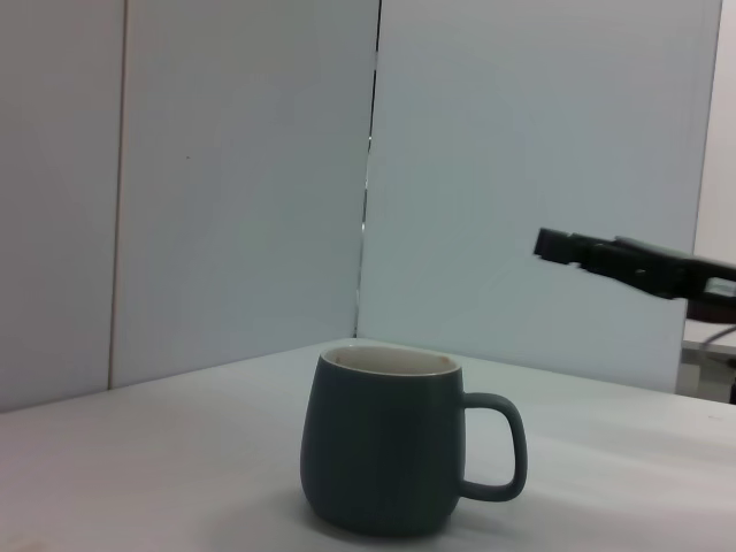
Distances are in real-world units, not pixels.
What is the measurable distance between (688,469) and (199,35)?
1.803ft

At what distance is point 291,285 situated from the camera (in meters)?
0.825

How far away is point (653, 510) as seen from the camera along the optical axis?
43.6 centimetres

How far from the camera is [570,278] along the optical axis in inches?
32.69

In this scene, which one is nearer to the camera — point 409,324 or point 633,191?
point 633,191

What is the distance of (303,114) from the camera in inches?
31.62

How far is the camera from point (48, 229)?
0.542 meters

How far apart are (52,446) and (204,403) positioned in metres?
0.144

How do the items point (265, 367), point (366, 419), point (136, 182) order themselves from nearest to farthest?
point (366, 419)
point (136, 182)
point (265, 367)

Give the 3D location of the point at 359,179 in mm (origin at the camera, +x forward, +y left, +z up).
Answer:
(931, 1, 132)

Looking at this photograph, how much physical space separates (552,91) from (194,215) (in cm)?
44.4

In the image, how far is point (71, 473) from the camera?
43.0 cm

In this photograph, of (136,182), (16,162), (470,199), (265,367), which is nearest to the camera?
(16,162)

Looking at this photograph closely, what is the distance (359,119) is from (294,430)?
498 millimetres

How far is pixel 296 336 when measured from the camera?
2.779 feet

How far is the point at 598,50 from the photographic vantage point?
0.802m

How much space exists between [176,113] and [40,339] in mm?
232

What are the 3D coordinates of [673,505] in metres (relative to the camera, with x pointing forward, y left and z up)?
(0.446, -0.197, -0.143)

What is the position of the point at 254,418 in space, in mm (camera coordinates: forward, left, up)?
(565, 85, -112)

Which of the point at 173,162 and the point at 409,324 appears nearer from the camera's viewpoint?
the point at 173,162

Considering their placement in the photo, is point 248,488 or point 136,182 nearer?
point 248,488

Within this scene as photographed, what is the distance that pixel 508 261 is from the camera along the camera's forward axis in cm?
86.6

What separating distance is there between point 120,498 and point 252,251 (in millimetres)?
389
